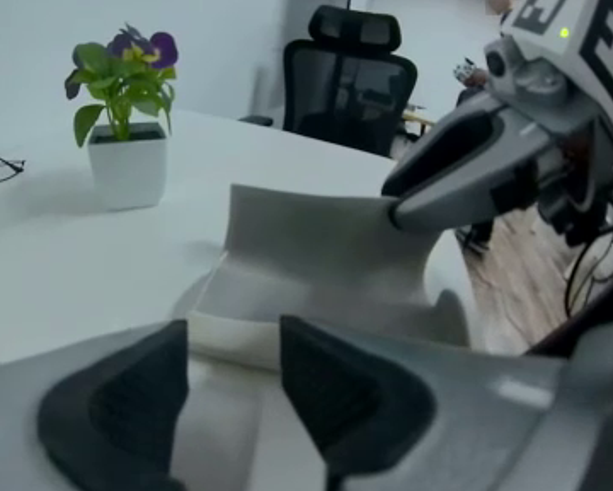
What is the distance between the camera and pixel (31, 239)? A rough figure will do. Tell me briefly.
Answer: Pixel (31, 239) is at a depth of 12 cm.
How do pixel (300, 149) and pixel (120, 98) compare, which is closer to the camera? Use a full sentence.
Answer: Of pixel (300, 149) and pixel (120, 98), nearest the camera position is pixel (120, 98).
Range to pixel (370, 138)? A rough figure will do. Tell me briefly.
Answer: The distance between the lens and pixel (370, 138) is 95 cm.
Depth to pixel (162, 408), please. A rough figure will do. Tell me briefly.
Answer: The range from the camera to pixel (162, 408) is 9 cm.
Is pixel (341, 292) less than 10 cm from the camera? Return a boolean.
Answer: False
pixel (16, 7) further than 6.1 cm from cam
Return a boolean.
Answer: True
